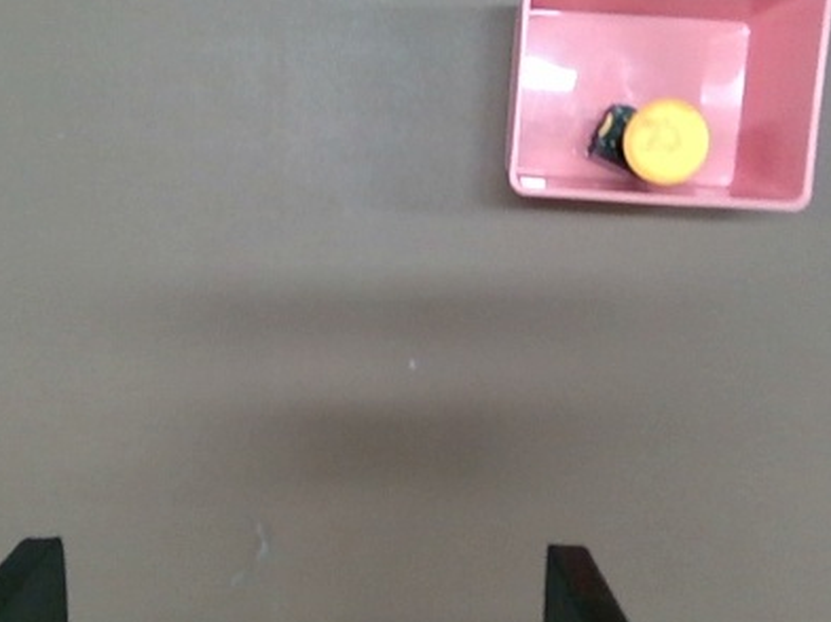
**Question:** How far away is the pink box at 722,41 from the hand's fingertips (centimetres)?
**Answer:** 39.5 centimetres

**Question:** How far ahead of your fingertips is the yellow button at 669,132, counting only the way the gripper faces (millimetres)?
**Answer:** 222 millimetres

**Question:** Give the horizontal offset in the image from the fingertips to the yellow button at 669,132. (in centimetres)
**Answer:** 15.1 centimetres right

